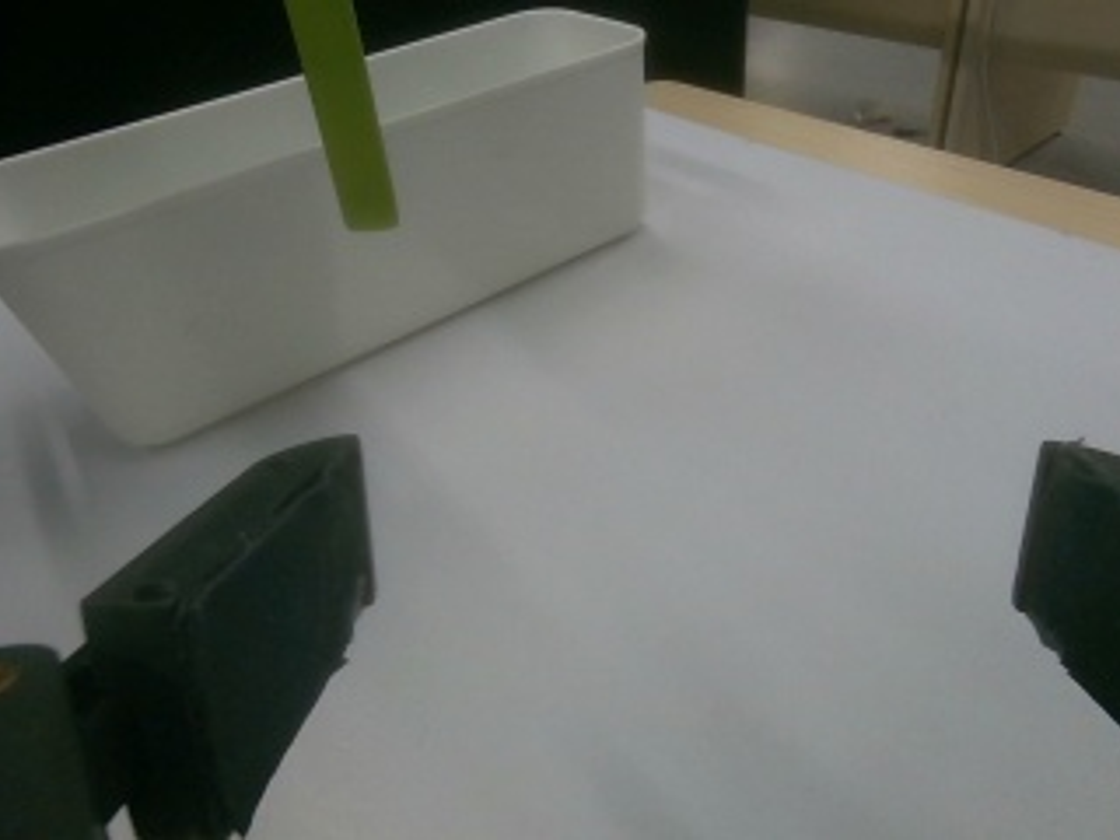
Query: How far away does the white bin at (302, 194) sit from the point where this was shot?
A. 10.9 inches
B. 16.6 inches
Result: A.
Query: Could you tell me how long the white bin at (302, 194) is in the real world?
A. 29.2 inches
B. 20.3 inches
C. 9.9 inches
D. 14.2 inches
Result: C.
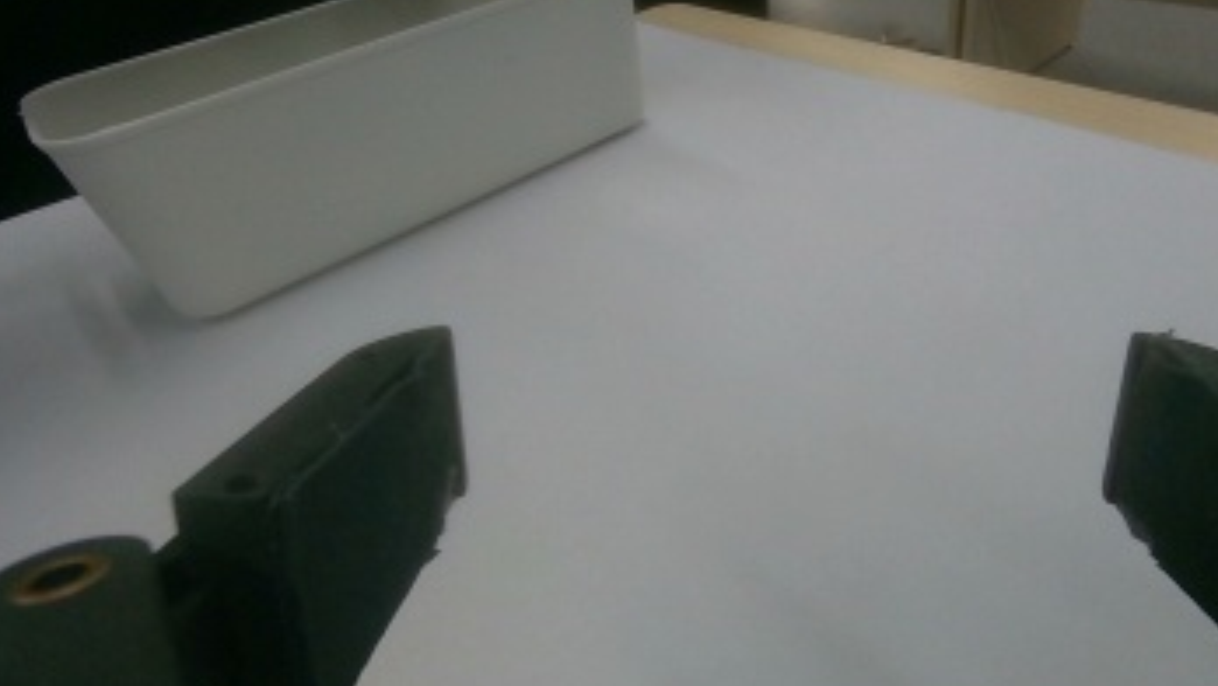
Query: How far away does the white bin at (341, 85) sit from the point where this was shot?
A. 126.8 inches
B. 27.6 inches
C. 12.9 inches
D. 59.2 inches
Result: C.
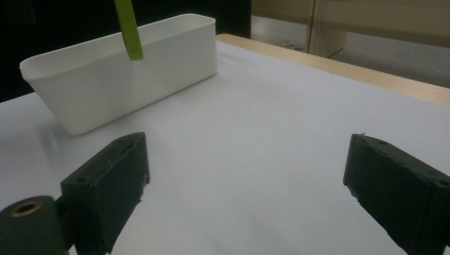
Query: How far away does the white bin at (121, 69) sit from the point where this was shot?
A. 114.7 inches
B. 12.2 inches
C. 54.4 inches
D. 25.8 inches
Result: B.
